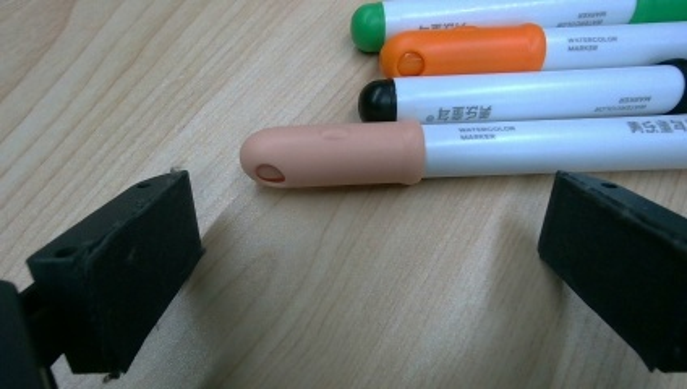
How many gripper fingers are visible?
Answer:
Two
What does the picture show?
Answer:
Several white-bodied watercolor markers with differently colored ends lie side by side on a light wood-grain surface, with dark gripper fingers at the left and right.
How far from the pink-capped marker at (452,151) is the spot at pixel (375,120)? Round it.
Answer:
1 inch
